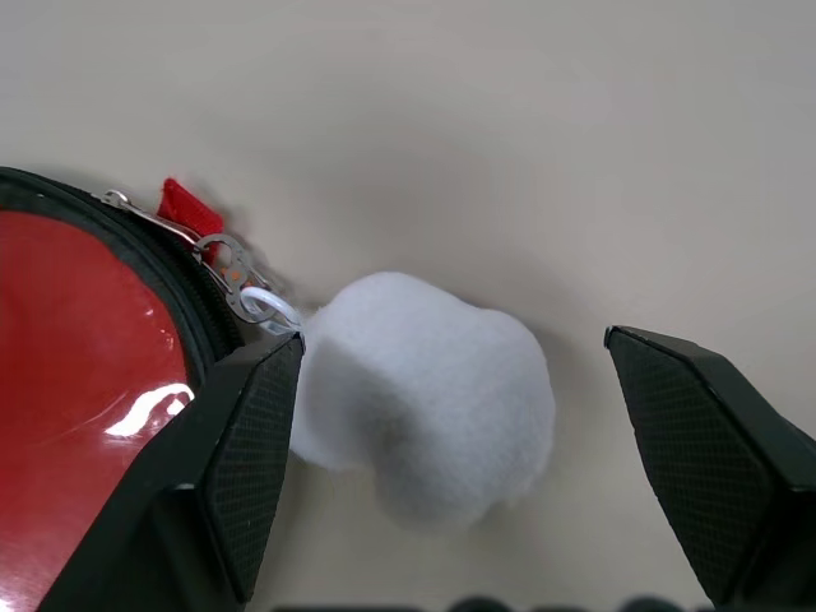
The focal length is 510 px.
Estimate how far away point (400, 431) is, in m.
0.11
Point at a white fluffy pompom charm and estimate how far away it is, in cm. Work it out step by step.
Location: (423, 388)
Opposite edges: (381, 503), (462, 301)
Span in the image = sqrt((462 - 381)**2 + (503 - 301)**2) = 218 px
True span ~ 5.0 cm
Distance = focal length * true span / span in the image = 510 * 5.0 / 218 = 11.7 cm
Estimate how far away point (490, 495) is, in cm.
10.6
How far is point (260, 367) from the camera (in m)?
0.08
